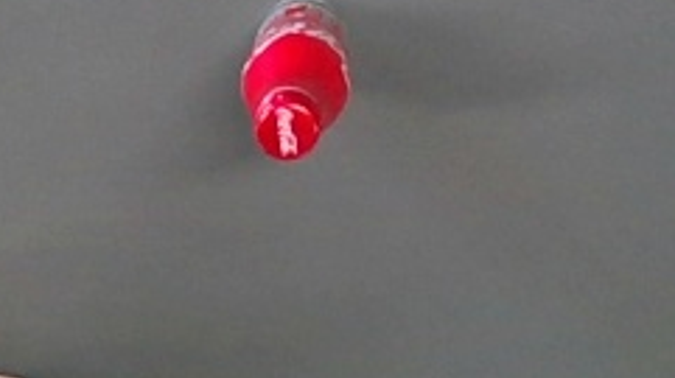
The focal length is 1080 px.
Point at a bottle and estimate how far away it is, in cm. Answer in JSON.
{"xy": [298, 68], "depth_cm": 48.5}
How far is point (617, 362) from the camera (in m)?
0.642
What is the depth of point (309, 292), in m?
0.637
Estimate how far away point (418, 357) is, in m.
0.644
